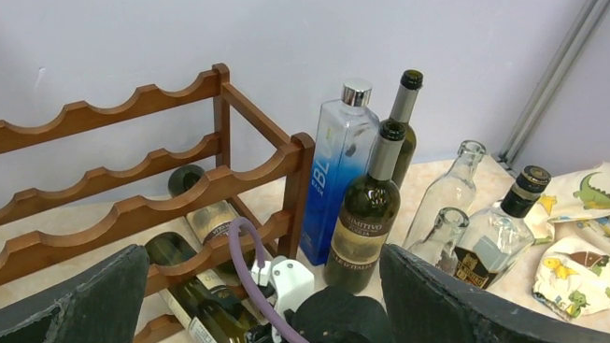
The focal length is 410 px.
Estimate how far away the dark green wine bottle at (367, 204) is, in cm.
50.7
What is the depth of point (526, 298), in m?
0.64
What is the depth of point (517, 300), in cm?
64.0
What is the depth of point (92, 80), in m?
0.62
